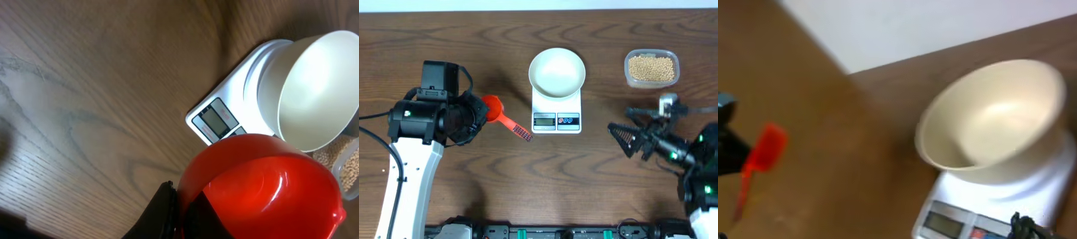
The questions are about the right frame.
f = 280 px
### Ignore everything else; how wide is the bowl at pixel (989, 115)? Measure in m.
0.166 m.

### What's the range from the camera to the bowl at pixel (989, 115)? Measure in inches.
15.3 in.

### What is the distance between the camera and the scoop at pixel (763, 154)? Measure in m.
0.325 m.

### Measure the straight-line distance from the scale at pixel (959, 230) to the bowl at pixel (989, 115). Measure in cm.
16.7 cm.

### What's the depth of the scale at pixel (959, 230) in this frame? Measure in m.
0.346 m.

